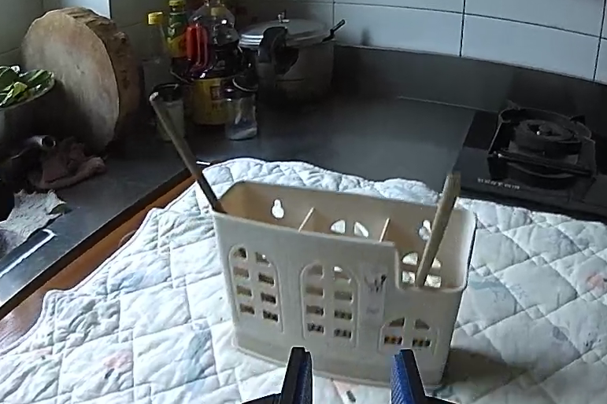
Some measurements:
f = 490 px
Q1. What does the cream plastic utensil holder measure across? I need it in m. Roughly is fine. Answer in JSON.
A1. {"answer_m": 0.18}

